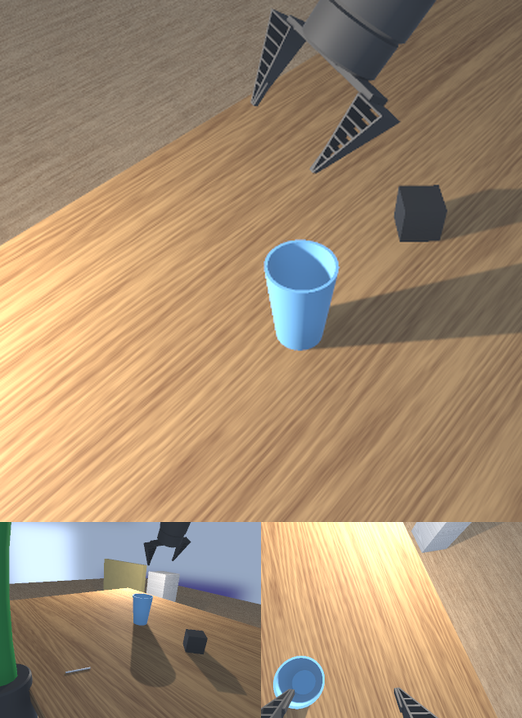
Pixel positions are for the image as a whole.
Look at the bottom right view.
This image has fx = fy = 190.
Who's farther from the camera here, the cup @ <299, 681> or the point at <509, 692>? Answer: the point at <509, 692>
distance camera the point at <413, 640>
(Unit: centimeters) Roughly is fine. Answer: approx. 43 cm
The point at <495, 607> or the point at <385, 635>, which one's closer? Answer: the point at <385, 635>
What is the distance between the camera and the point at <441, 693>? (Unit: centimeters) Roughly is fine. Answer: approx. 42 cm
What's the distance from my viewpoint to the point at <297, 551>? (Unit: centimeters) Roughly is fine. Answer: approx. 40 cm
